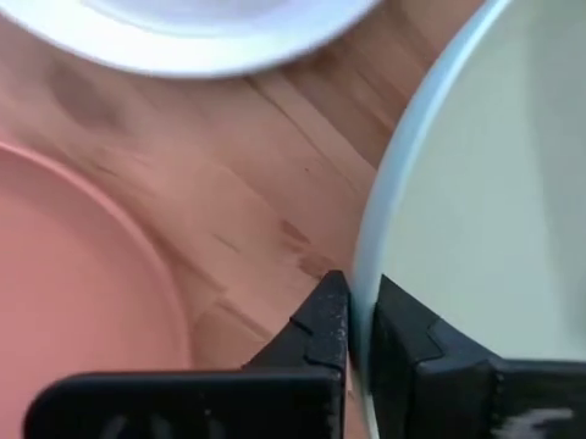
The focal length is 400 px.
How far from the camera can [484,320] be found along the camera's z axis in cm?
13.1

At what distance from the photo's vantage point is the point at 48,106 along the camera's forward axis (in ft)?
0.562

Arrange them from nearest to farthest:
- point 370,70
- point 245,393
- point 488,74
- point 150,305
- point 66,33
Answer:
point 245,393
point 488,74
point 66,33
point 370,70
point 150,305

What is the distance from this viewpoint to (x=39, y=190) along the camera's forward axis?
179mm

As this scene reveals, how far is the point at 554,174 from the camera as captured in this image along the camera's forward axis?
0.130 m

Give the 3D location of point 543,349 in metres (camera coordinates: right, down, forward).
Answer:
(0.097, 0.050, 0.146)

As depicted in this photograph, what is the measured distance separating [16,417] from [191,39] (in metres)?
0.205

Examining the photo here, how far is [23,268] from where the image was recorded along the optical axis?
0.616ft

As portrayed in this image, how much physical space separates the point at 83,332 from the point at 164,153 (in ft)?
0.319

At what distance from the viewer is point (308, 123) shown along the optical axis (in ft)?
0.573

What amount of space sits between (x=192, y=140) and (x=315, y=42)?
0.069 metres

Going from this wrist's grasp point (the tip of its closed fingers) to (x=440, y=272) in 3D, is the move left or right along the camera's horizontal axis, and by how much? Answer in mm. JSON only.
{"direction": "right", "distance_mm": 28}

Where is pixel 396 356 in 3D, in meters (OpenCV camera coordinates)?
(0.018, 0.024, 0.069)

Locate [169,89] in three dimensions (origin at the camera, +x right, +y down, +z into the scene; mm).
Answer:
(-52, -55, 170)

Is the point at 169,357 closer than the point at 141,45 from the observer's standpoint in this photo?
No

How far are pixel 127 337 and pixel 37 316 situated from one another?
0.042 metres

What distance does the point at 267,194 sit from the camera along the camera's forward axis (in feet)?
0.598

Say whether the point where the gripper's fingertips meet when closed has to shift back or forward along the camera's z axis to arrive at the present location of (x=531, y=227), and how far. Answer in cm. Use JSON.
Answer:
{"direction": "forward", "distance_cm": 2.4}

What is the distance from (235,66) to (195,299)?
0.360 ft

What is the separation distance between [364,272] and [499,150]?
6.4 centimetres

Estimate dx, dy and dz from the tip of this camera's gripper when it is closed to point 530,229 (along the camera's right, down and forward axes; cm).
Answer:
(6.6, -1.5, 2.4)

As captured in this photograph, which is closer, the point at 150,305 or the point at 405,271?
the point at 405,271

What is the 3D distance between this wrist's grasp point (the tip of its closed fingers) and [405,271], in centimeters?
1.6

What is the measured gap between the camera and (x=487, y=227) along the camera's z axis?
12.3 centimetres

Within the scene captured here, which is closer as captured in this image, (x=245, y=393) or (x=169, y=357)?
(x=245, y=393)

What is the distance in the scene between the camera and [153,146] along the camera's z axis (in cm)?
17.6

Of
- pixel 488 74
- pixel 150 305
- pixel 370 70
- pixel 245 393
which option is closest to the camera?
pixel 245 393
